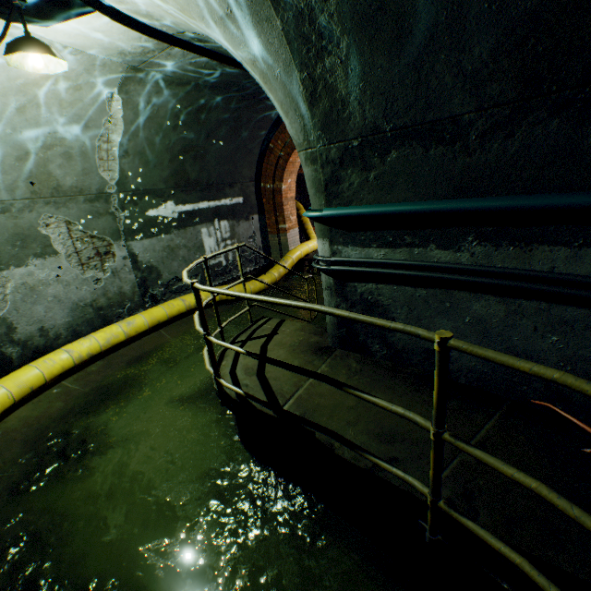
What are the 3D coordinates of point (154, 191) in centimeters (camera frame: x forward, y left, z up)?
(630, 300, 222)

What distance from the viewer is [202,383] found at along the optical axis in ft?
16.4

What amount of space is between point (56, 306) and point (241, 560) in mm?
4881

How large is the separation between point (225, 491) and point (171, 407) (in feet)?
6.06

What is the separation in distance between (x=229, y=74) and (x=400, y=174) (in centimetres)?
392

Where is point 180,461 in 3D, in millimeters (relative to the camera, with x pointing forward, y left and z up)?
(3553, 1382, -1993)

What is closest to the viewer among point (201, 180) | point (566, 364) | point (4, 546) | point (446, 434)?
point (446, 434)

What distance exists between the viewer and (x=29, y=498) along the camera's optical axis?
10.4ft

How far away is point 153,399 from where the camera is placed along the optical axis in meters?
4.76

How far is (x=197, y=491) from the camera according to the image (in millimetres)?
3154

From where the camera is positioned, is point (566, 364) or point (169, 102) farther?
point (169, 102)

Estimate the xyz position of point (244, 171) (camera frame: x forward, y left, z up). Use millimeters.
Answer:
(8250, 1431, 3468)

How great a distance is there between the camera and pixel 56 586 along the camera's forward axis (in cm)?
249

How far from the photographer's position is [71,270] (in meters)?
5.23

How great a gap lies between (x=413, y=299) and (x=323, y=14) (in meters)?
2.33

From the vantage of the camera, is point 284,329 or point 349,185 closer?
point 349,185

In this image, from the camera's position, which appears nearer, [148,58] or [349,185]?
[349,185]

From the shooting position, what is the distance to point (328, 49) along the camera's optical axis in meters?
2.19

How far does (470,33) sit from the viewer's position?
175 centimetres

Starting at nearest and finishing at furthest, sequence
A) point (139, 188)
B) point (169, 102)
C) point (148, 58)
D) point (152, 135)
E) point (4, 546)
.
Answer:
point (4, 546), point (148, 58), point (169, 102), point (152, 135), point (139, 188)

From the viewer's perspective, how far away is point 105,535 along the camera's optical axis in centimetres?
284

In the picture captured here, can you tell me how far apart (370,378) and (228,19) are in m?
3.36

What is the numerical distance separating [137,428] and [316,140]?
4.35 m
